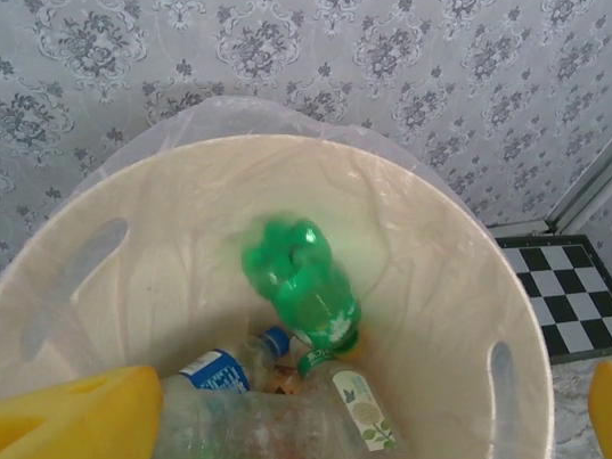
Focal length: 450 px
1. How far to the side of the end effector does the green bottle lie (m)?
0.056 metres left
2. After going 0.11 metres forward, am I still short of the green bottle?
yes
